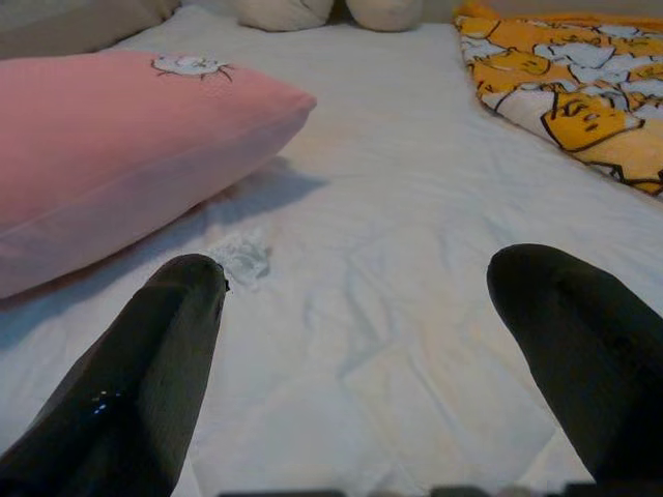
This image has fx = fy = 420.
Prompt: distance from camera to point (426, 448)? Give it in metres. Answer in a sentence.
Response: Seen from the camera, point (426, 448) lies at a depth of 0.274 metres.

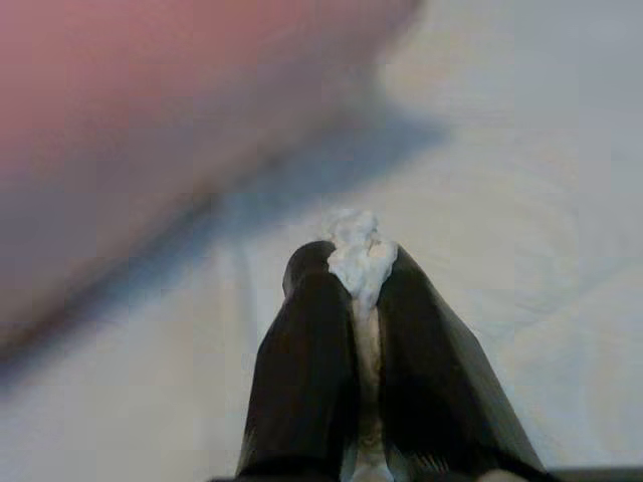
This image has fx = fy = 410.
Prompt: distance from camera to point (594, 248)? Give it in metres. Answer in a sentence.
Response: Seen from the camera, point (594, 248) lies at a depth of 0.187 metres.

